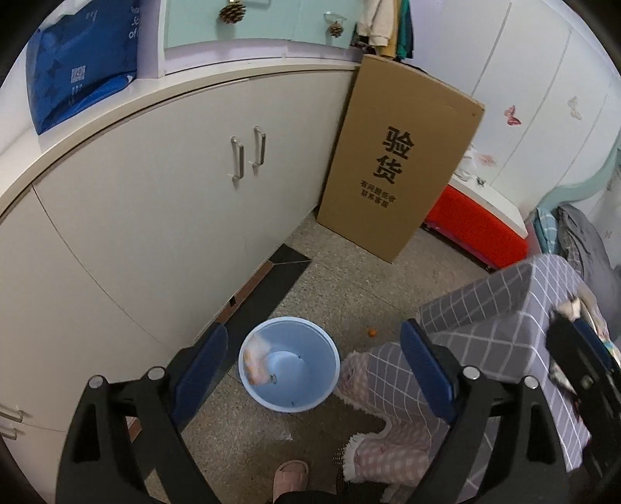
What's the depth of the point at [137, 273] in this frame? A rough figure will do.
about 34 cm
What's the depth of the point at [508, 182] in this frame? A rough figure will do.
about 109 cm
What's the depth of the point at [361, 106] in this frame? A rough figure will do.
about 70 cm
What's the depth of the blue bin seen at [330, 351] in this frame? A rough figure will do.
about 59 cm
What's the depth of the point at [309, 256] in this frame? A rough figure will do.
about 107 cm
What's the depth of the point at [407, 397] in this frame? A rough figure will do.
about 32 cm
